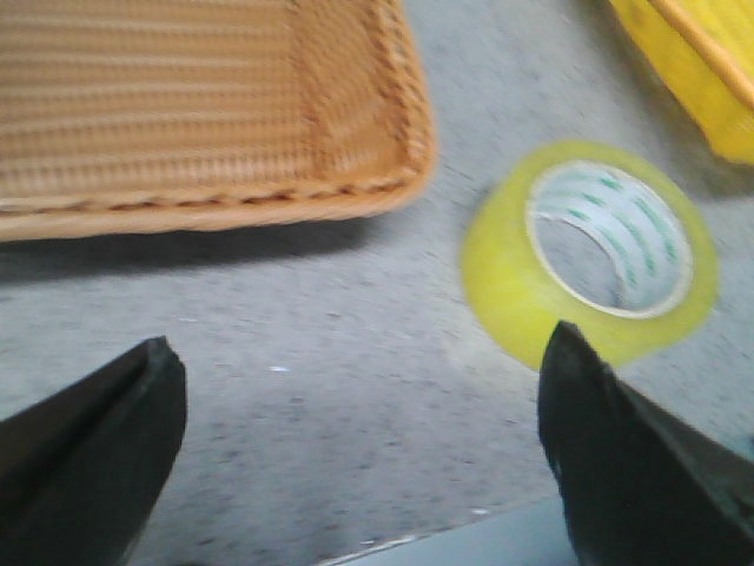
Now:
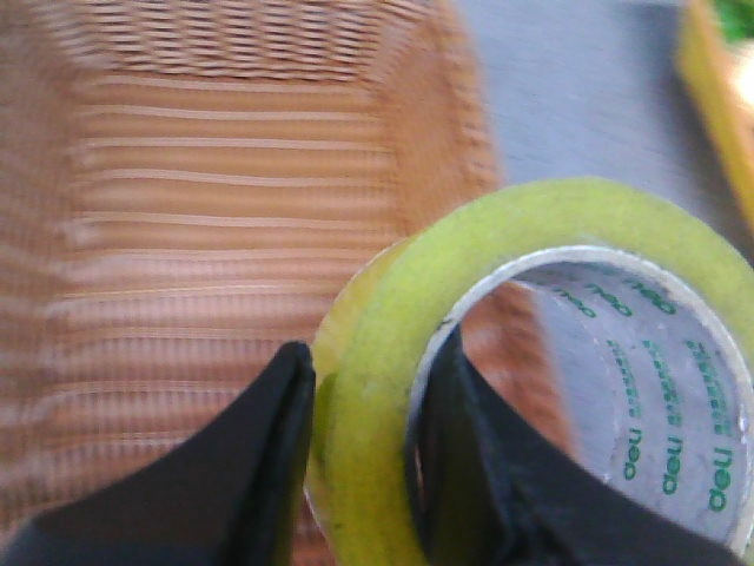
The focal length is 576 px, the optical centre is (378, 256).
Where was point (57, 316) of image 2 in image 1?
out of view
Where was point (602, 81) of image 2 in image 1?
out of view
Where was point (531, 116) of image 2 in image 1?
out of view
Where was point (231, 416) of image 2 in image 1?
on the gripper
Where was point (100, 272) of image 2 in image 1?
out of view
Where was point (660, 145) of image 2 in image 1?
out of view
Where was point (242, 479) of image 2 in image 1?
on the gripper
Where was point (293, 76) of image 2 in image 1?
out of view
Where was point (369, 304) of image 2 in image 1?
moved
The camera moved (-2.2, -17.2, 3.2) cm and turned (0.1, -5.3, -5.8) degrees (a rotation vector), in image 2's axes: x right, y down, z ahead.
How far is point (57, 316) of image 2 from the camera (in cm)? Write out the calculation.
In image 1: out of view, so can't triangulate
Estimated depth: about 26.8 cm
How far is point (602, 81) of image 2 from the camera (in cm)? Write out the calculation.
In image 1: out of view, so can't triangulate
Estimated depth: about 42.2 cm
